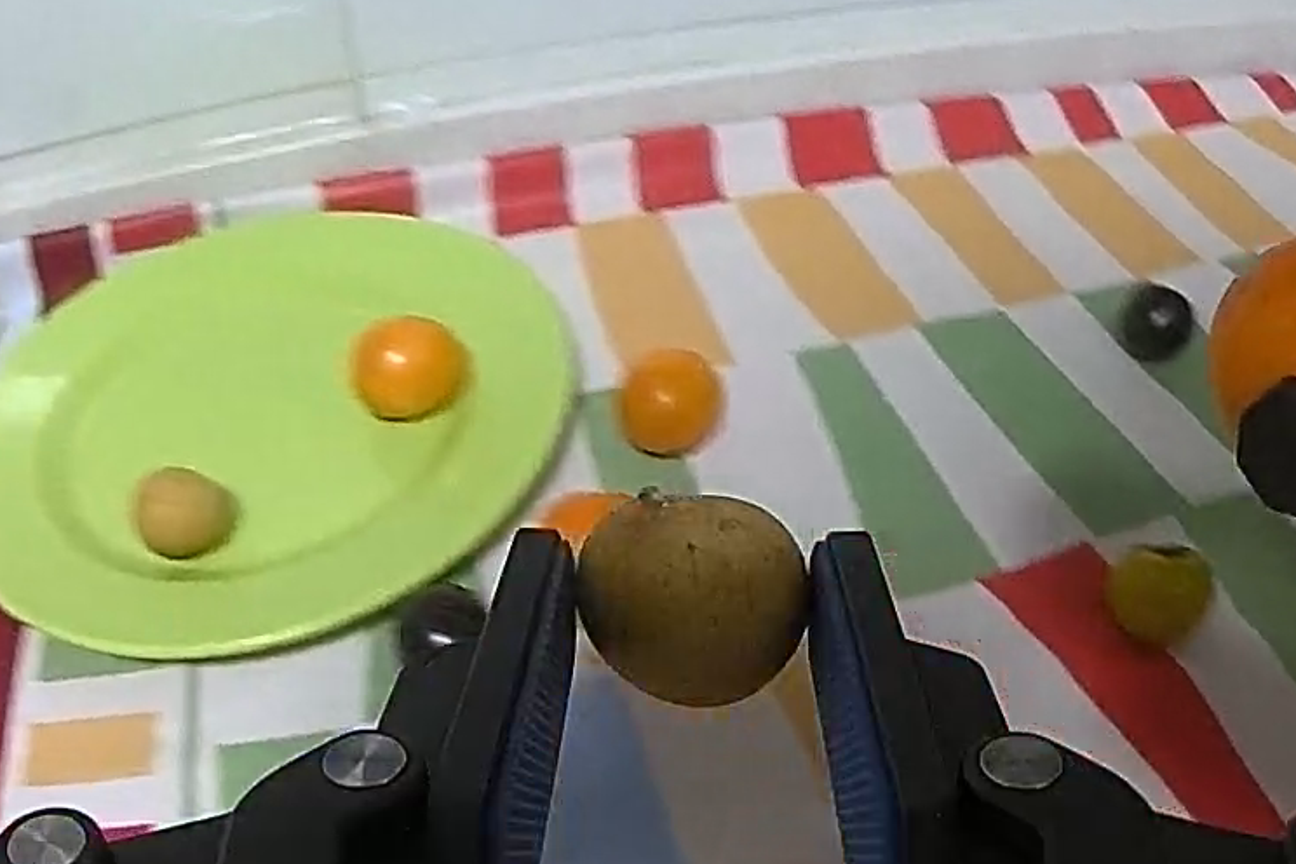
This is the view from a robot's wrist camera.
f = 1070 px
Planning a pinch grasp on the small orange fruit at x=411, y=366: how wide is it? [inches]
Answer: I'd put it at 1.5 in.
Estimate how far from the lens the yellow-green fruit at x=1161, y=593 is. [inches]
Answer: It's roughly 9.8 in from the lens.
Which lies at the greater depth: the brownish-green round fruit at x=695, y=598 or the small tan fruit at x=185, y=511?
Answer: The small tan fruit is deeper.
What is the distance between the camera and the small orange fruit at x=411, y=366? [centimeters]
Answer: Approximately 32.3 cm.
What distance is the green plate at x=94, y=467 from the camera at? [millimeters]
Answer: About 311 mm.
